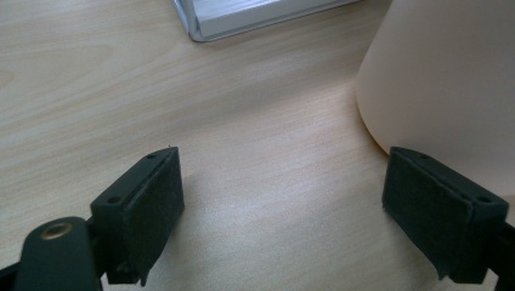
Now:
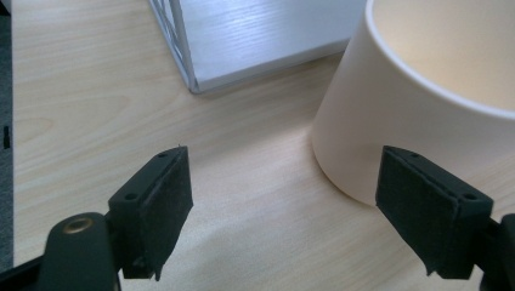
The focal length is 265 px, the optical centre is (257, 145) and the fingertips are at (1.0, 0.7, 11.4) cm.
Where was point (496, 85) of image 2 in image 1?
out of view
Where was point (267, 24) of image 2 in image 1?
out of view
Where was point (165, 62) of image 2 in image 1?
[162, 7]
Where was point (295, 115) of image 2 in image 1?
[330, 69]
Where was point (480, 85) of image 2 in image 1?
out of view
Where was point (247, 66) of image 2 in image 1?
[263, 3]
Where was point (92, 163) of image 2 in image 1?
[58, 125]
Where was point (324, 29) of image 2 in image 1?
out of view
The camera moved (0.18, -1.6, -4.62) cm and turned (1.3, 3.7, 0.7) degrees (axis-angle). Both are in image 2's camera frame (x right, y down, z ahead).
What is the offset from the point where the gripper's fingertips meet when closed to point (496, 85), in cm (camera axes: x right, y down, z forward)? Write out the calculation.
In image 1: out of view, so can't triangulate
Depth by eye: about 13.2 cm
Right of the camera = (x - centre x) * depth / focal length = (496 - 257) * 13.2 / 265 = 11.9 cm
Down from the camera = (y - centre y) * depth / focal length = (85 - 145) * 13.2 / 265 = -3.0 cm
Offset = (right, down, depth) - fingertips = (11.9, -3.0, 13.2) - (1.0, 0.7, 11.4) = (10.9, -3.7, 1.8) cm
Between the fingers? no
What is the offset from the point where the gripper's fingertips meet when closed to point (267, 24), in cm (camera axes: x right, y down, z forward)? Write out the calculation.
In image 1: out of view, so can't triangulate
Depth by eye: about 21.3 cm
Right of the camera = (x - centre x) * depth / focal length = (267 - 257) * 21.3 / 265 = 0.8 cm
Down from the camera = (y - centre y) * depth / focal length = (24 - 145) * 21.3 / 265 = -9.7 cm
Offset = (right, down, depth) - fingertips = (0.8, -9.7, 21.3) - (1.0, 0.7, 11.4) = (-0.2, -10.4, 9.9) cm
Between the fingers? no
